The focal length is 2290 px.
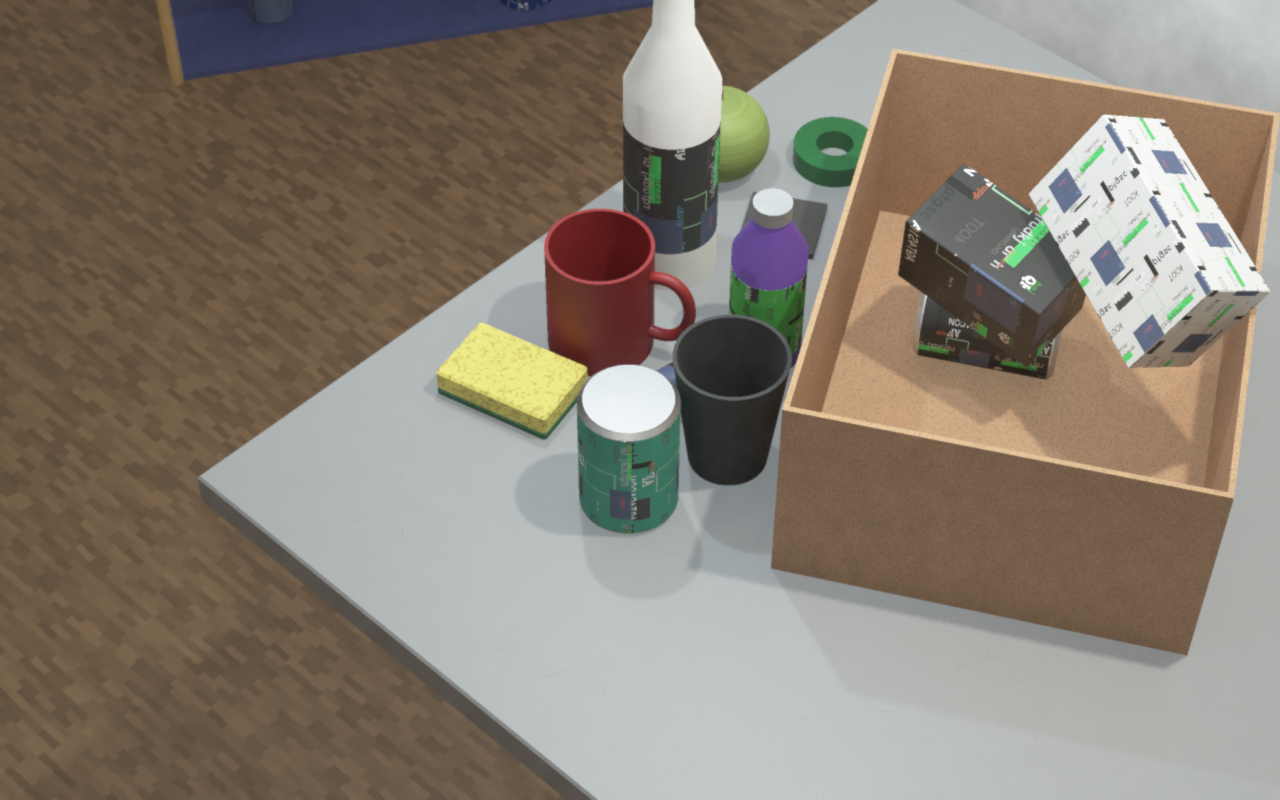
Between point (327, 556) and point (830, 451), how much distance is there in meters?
0.383

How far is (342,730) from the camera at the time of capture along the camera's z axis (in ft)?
8.211

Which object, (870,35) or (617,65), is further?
(617,65)

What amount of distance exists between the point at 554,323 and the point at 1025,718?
1.565 feet

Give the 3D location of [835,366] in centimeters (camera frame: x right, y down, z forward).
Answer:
(15.3, -2.6, 179.6)

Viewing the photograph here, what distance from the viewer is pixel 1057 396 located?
5.824ft

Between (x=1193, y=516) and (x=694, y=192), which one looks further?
(x=694, y=192)

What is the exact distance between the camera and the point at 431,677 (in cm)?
161.1

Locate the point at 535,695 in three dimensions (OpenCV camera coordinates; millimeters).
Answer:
(-72, 204, 1585)

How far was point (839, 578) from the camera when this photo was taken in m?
1.649

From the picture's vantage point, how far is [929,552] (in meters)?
1.603

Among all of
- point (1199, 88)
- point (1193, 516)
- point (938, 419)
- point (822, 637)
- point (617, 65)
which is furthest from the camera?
point (617, 65)

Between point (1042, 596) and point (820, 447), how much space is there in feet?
0.649

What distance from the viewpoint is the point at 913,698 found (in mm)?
1584

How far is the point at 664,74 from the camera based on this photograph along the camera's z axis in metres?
1.711

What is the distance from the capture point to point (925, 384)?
1783 millimetres

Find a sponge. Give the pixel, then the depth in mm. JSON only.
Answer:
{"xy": [511, 380], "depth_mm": 1754}

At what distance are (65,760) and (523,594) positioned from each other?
1020 millimetres

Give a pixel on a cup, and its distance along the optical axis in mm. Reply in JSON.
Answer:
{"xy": [730, 369], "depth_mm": 1716}
